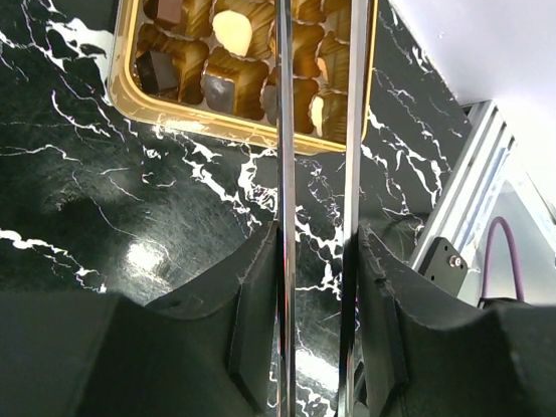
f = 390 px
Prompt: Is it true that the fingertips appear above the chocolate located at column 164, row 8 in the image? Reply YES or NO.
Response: NO.

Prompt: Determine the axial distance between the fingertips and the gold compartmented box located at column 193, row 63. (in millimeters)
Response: 149 millimeters more.

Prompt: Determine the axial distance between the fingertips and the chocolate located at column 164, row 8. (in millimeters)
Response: 155 millimeters more.

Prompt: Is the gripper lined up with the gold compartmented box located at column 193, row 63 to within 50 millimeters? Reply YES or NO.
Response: NO

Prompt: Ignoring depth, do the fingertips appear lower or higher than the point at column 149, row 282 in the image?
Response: In the image, the fingertips appear higher than the point at column 149, row 282.

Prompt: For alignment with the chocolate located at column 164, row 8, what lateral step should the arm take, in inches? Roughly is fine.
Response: Estimate: 4 inches left.

